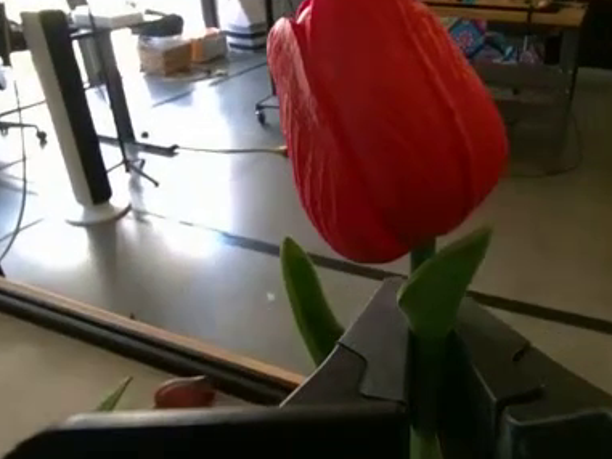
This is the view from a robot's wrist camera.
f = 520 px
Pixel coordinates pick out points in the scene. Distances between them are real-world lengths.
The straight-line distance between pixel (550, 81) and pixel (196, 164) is 7 ft.
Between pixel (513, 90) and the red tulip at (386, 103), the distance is 11 ft.
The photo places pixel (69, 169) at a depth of 8 ft.
